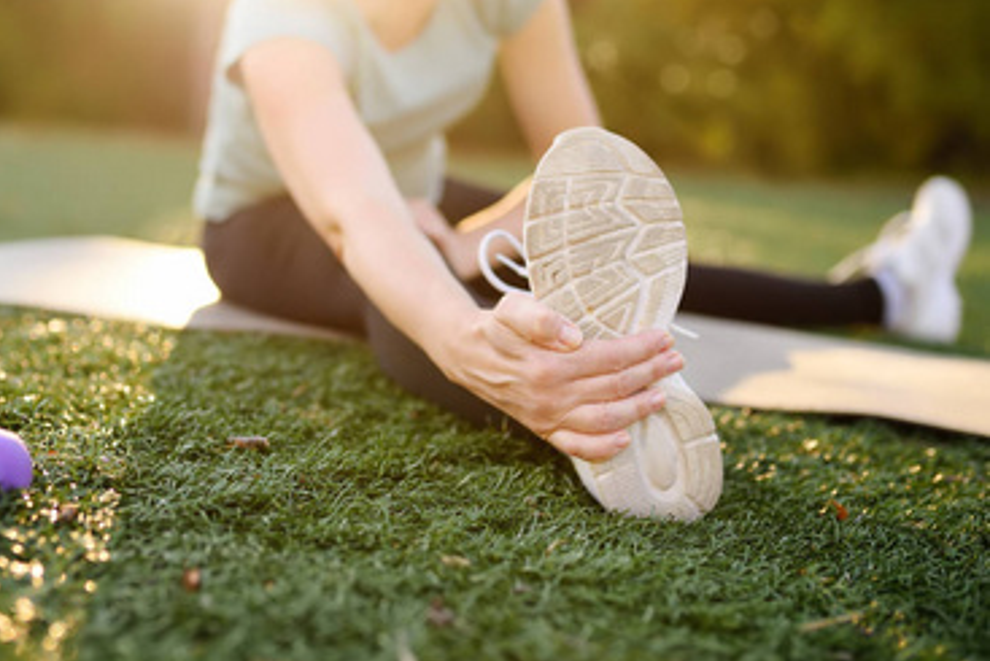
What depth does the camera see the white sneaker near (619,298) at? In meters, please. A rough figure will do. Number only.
1.0
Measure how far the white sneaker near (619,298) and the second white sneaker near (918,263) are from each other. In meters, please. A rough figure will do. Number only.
0.8
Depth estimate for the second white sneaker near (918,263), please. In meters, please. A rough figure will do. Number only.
1.7
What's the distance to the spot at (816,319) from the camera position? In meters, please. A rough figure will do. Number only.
1.7
